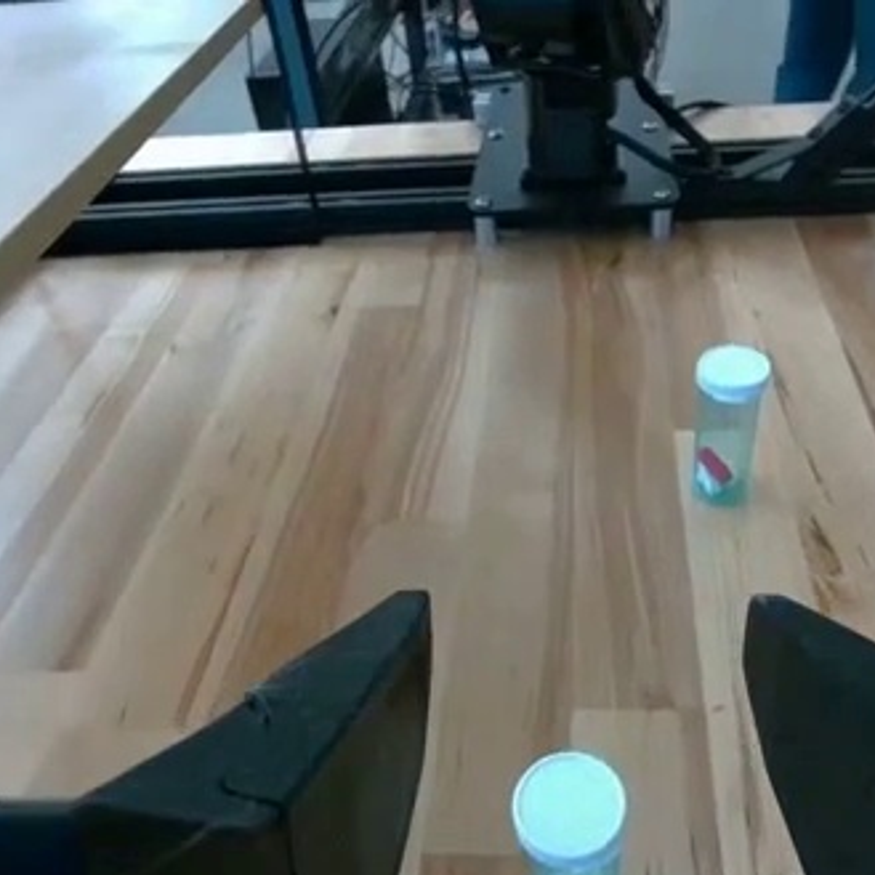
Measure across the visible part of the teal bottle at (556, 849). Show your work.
Real span: about 2.2 cm
Edges: (522, 849), (621, 849)
Span in pixels = 621 - 522 = 99 px
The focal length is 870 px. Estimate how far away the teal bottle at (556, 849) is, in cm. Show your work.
Depth = focal length * real span / span in pixels = 870 * 2.2 / 99 = 19.3 cm
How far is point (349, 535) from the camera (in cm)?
35.2
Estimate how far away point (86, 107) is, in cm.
32.4
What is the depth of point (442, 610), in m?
0.321
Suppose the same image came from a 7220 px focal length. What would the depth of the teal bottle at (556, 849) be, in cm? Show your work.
Depth = focal length * real span / span in pixels = 7220 * 2.2 / 99 = 160.4 cm
